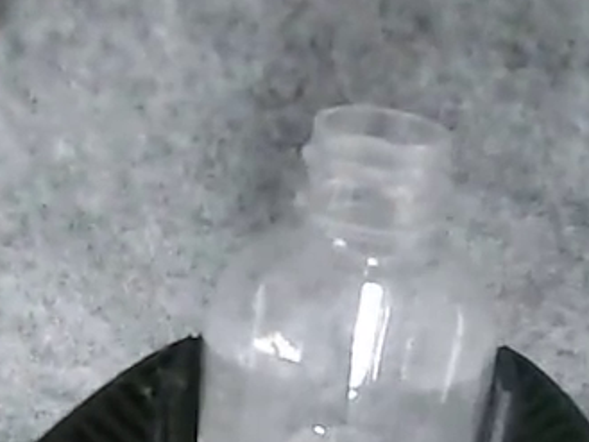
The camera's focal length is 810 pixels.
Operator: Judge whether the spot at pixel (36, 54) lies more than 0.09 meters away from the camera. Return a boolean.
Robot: True
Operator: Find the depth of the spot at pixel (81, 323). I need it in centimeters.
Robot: 14.0
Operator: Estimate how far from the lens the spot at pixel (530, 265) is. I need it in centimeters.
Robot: 13.6
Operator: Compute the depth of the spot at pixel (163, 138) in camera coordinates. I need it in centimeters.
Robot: 12.8
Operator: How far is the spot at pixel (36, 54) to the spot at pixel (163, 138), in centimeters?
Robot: 2.3
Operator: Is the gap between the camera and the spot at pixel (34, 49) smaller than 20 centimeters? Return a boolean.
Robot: True
